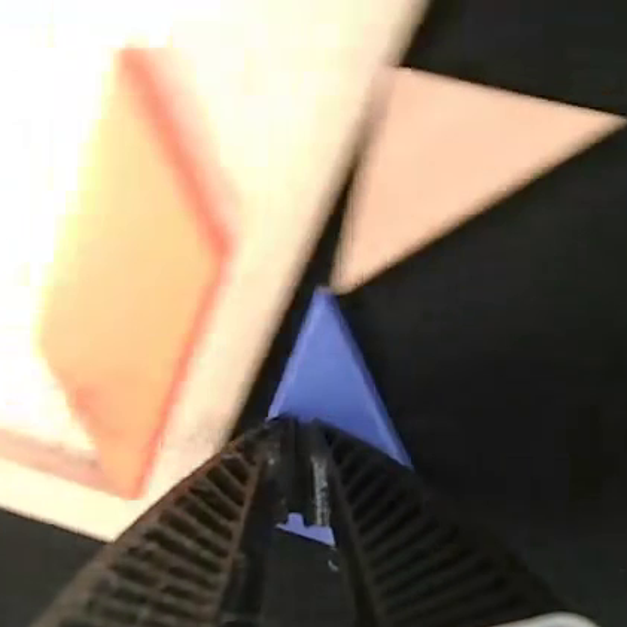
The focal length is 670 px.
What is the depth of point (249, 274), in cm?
10.7
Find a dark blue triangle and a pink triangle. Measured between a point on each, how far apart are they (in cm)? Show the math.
Dark blue triangle: pixel (325, 386), depth ≈ 11.9 cm
Pink triangle: pixel (457, 145), depth ≈ 9.9 cm
Difference in the image plane ≈ 4.2 cm
Depth difference = 11.9 − 9.9 = 2.0 cm
Straight-line distance = √(difference in the image plane² + depth difference²) = √(4.2² + 2.0²) = 4.7 cm
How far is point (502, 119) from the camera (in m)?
0.098
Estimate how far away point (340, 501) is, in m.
0.107
